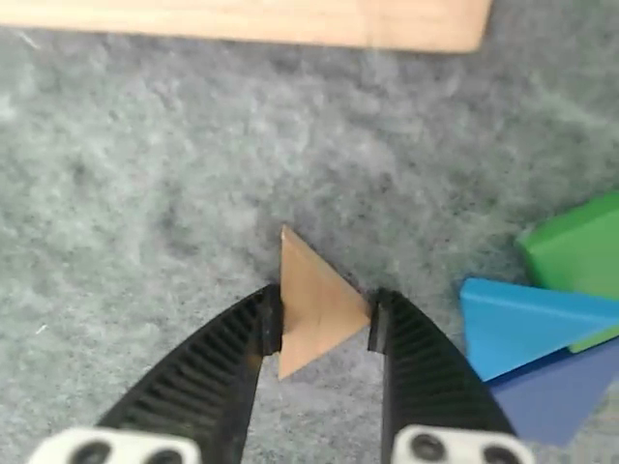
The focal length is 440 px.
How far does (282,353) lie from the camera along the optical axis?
12.2cm

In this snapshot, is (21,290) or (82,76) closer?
(82,76)

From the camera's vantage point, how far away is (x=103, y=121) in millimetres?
100

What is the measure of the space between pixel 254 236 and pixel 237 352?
0.03m

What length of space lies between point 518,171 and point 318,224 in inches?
1.90

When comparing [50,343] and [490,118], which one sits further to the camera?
[50,343]

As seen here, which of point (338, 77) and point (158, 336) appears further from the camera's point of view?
point (158, 336)

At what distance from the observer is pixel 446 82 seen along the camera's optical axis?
9.4 cm

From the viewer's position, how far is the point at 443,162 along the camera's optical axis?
0.10 meters

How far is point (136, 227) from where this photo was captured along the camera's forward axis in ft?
0.37

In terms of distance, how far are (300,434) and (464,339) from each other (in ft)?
0.21

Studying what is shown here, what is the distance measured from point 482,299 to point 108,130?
97 millimetres

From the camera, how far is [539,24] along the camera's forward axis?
0.09m

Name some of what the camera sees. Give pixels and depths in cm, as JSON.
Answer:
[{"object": "light blue triangle", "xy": [527, 319], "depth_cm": 10.7}]

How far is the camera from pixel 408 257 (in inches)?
4.48

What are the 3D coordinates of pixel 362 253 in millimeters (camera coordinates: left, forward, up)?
(-15, 114, -7)

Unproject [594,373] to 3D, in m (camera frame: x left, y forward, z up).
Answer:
(-0.079, 0.120, -0.040)

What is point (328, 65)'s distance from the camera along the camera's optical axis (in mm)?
93
